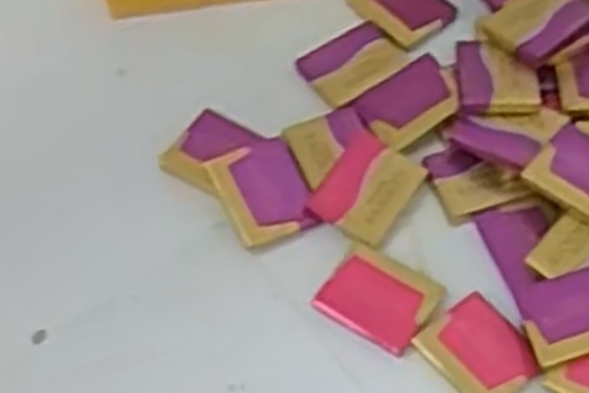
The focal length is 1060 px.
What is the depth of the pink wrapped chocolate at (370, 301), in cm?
39.1
